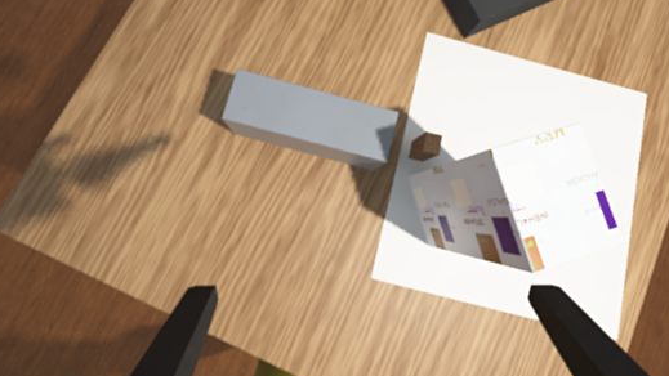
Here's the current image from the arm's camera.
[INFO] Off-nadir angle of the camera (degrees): 6
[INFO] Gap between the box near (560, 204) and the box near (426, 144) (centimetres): 1.3
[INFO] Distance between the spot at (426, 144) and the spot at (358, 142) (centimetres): 8.1
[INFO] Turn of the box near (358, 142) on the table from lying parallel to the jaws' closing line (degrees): 14
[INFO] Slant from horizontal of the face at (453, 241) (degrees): 90
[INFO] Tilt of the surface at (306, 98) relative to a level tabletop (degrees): 0
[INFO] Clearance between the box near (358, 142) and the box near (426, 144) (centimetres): 4.0
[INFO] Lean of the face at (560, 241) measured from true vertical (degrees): 90
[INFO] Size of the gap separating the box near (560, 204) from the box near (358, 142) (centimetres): 4.4
